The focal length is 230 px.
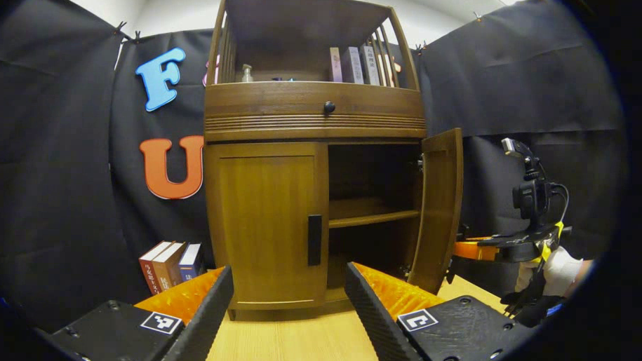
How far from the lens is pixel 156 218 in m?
0.78

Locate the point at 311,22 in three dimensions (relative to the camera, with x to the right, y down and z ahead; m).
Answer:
(-0.011, -0.627, 0.602)

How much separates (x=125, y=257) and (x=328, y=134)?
1.01 meters

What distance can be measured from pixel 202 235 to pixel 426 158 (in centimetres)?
91.0

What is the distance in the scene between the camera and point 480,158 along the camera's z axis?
0.91 metres

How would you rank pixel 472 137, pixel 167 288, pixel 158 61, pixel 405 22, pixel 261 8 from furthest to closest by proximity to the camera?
pixel 405 22
pixel 472 137
pixel 158 61
pixel 261 8
pixel 167 288

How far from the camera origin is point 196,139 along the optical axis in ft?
2.66

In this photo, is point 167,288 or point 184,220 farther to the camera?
point 184,220

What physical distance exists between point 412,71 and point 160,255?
0.89 metres

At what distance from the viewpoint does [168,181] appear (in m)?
0.79

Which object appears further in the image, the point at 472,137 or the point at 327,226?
the point at 472,137

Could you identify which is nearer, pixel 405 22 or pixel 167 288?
pixel 167 288

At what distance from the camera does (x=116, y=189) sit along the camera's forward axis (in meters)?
0.67

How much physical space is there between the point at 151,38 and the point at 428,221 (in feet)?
4.74

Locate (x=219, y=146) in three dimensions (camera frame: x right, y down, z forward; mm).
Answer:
(-209, -79, 429)

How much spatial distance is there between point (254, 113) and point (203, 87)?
23.27 inches

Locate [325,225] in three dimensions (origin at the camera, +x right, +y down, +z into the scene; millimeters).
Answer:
(11, 117, 508)

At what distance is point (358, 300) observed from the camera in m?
0.12

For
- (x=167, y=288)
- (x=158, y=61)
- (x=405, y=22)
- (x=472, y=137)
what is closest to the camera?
(x=167, y=288)

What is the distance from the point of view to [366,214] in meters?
0.58

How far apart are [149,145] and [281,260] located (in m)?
0.78

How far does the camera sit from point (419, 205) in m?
0.57

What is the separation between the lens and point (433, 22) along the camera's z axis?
1.06 m
